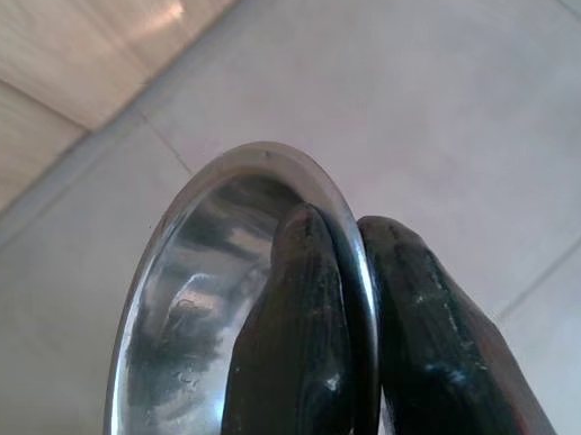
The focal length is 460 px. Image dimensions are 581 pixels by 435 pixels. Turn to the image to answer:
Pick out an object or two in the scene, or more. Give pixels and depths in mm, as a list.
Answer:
- round stainless-steel dish (200,329): 165 mm

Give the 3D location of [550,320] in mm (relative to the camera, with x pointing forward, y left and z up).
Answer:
(621, -359, -143)

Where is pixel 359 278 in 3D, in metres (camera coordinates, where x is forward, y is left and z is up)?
(0.075, -0.011, -0.010)

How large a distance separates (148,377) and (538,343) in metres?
0.61

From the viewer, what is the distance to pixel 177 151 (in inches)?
27.80

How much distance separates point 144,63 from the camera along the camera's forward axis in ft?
2.10

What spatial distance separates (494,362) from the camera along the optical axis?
0.197 ft

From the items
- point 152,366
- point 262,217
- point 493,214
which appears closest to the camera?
point 262,217

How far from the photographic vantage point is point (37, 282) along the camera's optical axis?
78.6 cm

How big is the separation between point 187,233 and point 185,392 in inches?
2.24

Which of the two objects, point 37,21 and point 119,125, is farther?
point 119,125

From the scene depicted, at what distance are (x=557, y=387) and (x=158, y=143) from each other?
2.207 ft

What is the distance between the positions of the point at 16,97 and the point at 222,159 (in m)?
0.50

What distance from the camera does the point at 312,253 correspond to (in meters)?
0.07

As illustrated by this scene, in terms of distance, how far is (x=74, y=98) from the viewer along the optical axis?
0.59 meters

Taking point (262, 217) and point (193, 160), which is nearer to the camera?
point (262, 217)

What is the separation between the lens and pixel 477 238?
2.143ft

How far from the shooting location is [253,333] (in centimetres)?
6.3
